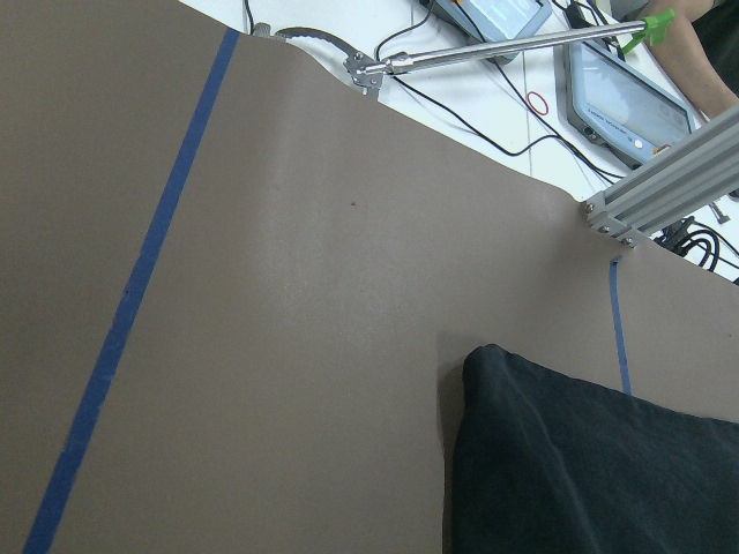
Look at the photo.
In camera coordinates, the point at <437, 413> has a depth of 36.1 cm.
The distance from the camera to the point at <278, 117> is 39.9 cm.
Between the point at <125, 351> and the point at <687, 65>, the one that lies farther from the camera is the point at <687, 65>.
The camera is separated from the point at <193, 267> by 31.9 cm.
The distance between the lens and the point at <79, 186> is 30.6 cm.
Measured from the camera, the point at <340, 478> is 31.0 cm away.
